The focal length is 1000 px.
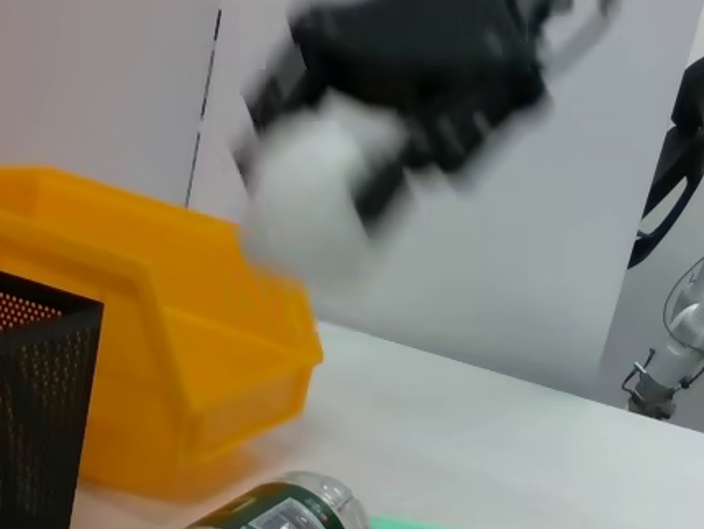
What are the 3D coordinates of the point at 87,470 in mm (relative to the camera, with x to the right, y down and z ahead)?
(-130, 102, 491)

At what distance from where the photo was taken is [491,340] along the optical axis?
0.885 meters

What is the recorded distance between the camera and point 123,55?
30.38 inches

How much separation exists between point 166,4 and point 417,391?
36.6 cm

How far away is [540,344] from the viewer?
87.6 centimetres

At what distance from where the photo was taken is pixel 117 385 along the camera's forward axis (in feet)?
1.549

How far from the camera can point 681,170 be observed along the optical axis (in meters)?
2.158

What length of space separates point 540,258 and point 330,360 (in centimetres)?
21.2

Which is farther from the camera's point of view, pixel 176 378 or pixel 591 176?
pixel 591 176

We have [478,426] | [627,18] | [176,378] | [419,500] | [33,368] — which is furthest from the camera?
[627,18]

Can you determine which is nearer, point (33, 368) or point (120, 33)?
point (33, 368)

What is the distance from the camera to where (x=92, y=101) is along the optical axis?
2.459ft

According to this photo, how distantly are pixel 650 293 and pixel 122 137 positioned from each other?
2023 mm

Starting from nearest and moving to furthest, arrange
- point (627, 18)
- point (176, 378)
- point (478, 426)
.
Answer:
point (176, 378) → point (478, 426) → point (627, 18)

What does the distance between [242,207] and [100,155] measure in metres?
0.171

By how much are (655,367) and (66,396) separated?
175.3 cm

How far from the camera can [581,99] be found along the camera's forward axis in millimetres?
835

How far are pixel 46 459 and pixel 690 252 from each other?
2.337m

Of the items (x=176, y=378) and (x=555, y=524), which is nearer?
(x=176, y=378)

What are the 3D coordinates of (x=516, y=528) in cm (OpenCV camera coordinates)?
(9.0, 14.6, 54.6)

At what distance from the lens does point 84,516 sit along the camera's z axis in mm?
460

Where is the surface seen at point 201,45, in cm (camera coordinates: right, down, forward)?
(-13.0, -18.9, 87.9)

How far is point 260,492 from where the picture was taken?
0.386m
